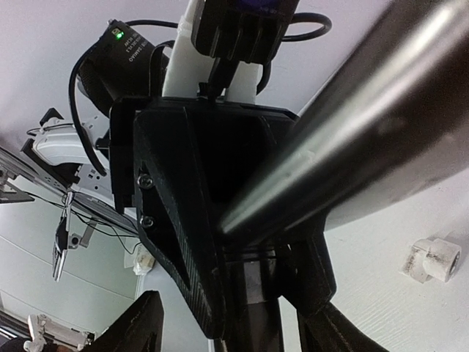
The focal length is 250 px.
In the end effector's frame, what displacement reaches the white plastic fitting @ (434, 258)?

Move the gripper 19.1 cm right, 5.9 cm down and 6.0 cm forward.

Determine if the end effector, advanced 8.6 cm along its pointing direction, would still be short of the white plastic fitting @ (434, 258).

no

